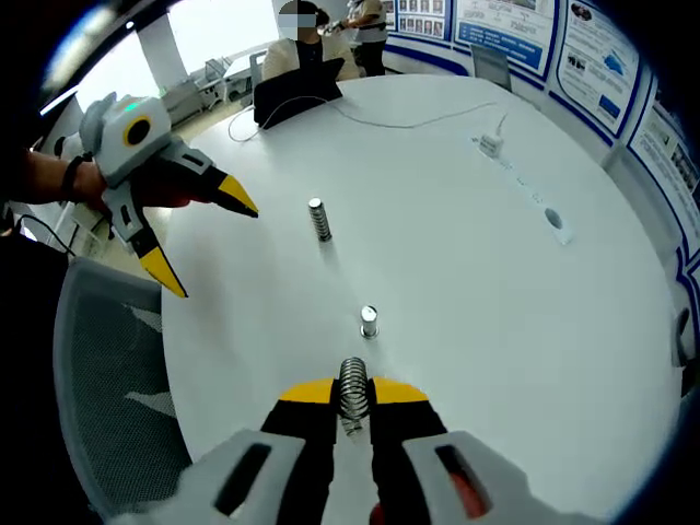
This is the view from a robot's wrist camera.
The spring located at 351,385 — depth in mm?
Approximately 109 millimeters.
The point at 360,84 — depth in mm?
Approximately 517 millimeters.
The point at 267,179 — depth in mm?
Approximately 323 millimeters.
